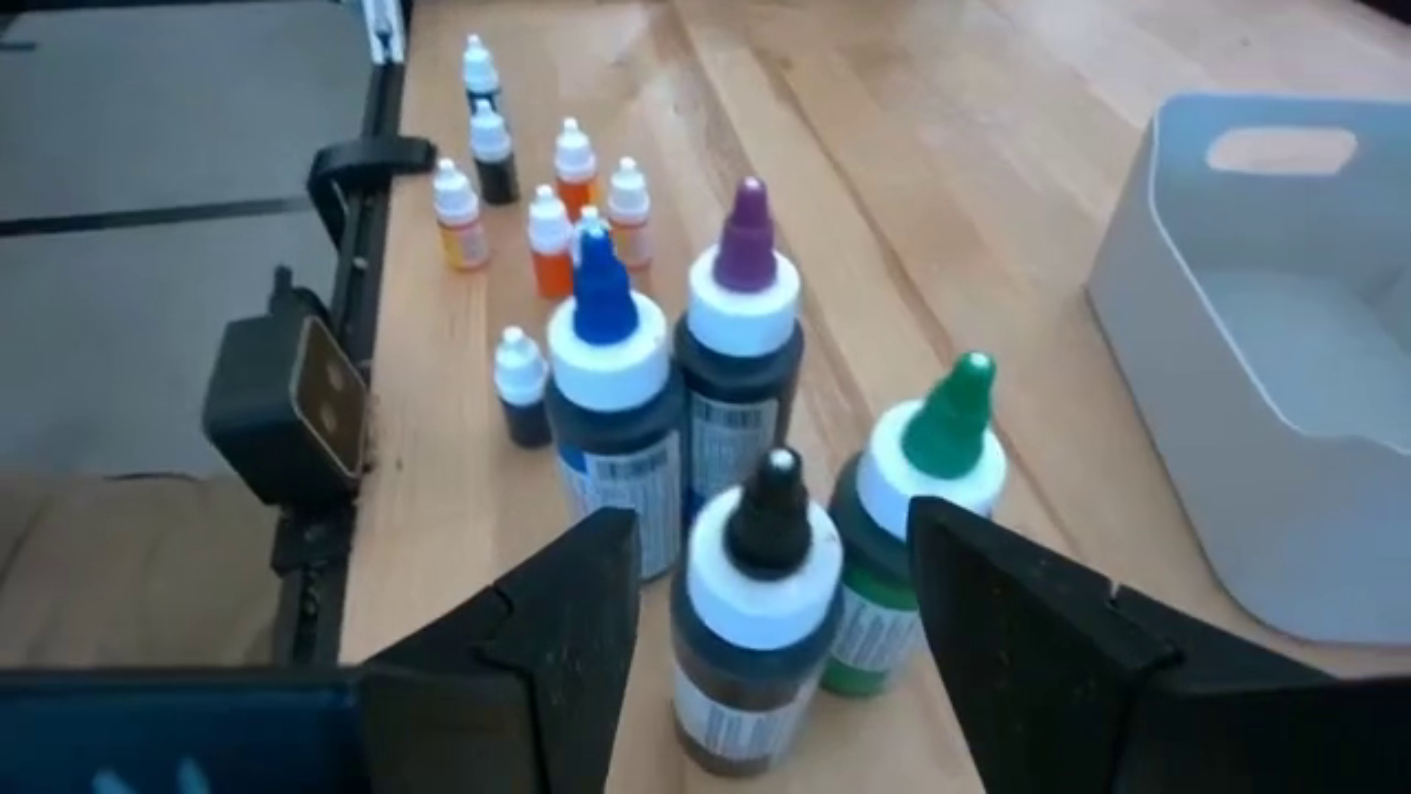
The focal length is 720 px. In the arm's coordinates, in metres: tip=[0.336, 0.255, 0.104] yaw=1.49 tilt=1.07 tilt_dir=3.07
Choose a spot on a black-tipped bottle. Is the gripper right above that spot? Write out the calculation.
Black-tipped bottle: at (750, 596)
Spot straight below the gripper: (776, 530)
Error right in the image: about -0.004 m
Error up in the image: about -0.004 m
Image right, in the arm's axes = (cos(yaw), sin(yaw)) = (cos(1.49), sin(1.49)) = (0.081, 0.997)
Image up, in the arm's axes = (-sin(yaw), cos(yaw)) = (-0.997, 0.081)
Move = error right * image right + error up * image up = -0.004 * (0.081, 0.997) + (-0.004) * (-0.997, 0.081) = (0.004, -0.004) m
Target = tip + move = (0.336, 0.255) + (0.004, -0.004) = (0.340, 0.251) m
Distance to move = sqrt(0.004^2 + (-0.004)^2) = 0.006 m
Lined up (within 0.02 m)? 0.006 < 0.02, so yes
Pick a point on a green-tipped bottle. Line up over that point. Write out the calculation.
Green-tipped bottle: at (953, 428)
Spot straight below the gripper: (776, 530)
Error right in the image: about 0.035 m
Error up in the image: about 0.025 m
Image right, in the arm's axes = (cos(yaw), sin(yaw)) = (cos(1.49), sin(1.49)) = (0.081, 0.997)
Image up, in the arm's axes = (-sin(yaw), cos(yaw)) = (-0.997, 0.081)
Move = error right * image right + error up * image up = 0.035 * (0.081, 0.997) + 0.025 * (-0.997, 0.081) = (-0.022, 0.037) m
Target = tip + move = (0.336, 0.255) + (-0.022, 0.037) = (0.314, 0.292) m
Distance to move = sqrt((-0.022)^2 + 0.037^2) = 0.043 m
Lined up before the move (within 0.02 m)? 0.043 >= 0.02, so no
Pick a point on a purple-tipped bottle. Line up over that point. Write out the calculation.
Purple-tipped bottle: at (739, 331)
Spot straight below the gripper: (776, 530)
Error right in the image: about -0.003 m
Error up in the image: about 0.065 m
Image right, in the arm's axes = (cos(yaw), sin(yaw)) = (cos(1.49), sin(1.49)) = (0.081, 0.997)
Image up, in the arm's axes = (-sin(yaw), cos(yaw)) = (-0.997, 0.081)
Move = error right * image right + error up * image up = -0.003 * (0.081, 0.997) + 0.065 * (-0.997, 0.081) = (-0.065, 0.002) m
Target = tip + move = (0.336, 0.255) + (-0.065, 0.002) = (0.271, 0.257) m
Distance to move = sqrt((-0.065)^2 + 0.002^2) = 0.065 m
Lined up before the move (within 0.02 m)? 0.065 >= 0.02, so no
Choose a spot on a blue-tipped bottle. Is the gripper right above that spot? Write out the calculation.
Blue-tipped bottle: at (607, 398)
Spot straight below the gripper: (776, 530)
Error right in the image: about -0.034 m
Error up in the image: about 0.047 m
Image right, in the arm's axes = (cos(yaw), sin(yaw)) = (cos(1.49), sin(1.49)) = (0.081, 0.997)
Image up, in the arm's axes = (-sin(yaw), cos(yaw)) = (-0.997, 0.081)
Move = error right * image right + error up * image up = -0.034 * (0.081, 0.997) + 0.047 * (-0.997, 0.081) = (-0.050, -0.030) m
Target = tip + move = (0.336, 0.255) + (-0.050, -0.030) = (0.286, 0.225) m
Distance to move = sqrt((-0.050)^2 + (-0.030)^2) = 0.058 m
Lined up (within 0.02 m)? 0.058 >= 0.02, so no
